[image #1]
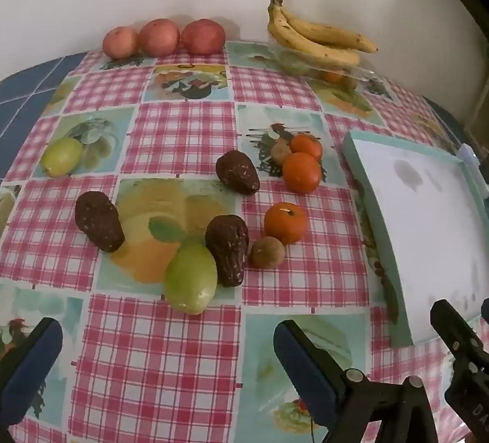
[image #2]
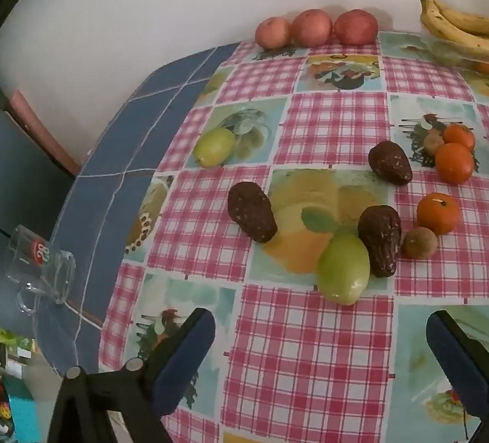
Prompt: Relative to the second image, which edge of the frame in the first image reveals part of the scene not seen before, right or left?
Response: right

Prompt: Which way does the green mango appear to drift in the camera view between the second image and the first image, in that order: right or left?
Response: left

